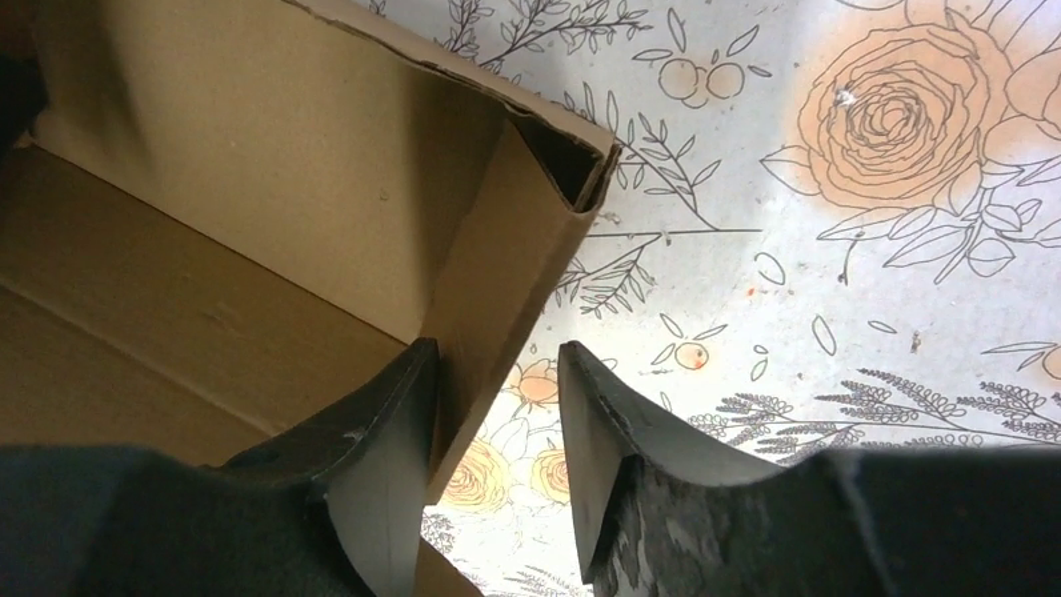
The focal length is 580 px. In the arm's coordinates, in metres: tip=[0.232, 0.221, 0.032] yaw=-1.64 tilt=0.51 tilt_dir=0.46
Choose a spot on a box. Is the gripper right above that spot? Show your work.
Box: pixel (263, 156)
Where the gripper would land: (498, 354)
Gap right in the image: about -0.082 m
Gap up in the image: about 0.041 m
Image right, in the arm's axes = (cos(yaw), sin(yaw)) = (cos(-1.64), sin(-1.64)) = (-0.069, -0.998)
Image up, in the arm's axes = (-sin(yaw), cos(yaw)) = (0.998, -0.069)
Move = gap right * image right + gap up * image up = -0.082 * (-0.069, -0.998) + 0.041 * (0.998, -0.069) = (0.047, 0.079) m
New position = tip + move = (0.232, 0.221) + (0.047, 0.079) = (0.279, 0.300) m
Distance to move = sqrt(0.047^2 + 0.079^2) = 0.092 m
Lined up (within 0.02 m)? 0.092 >= 0.02, so no
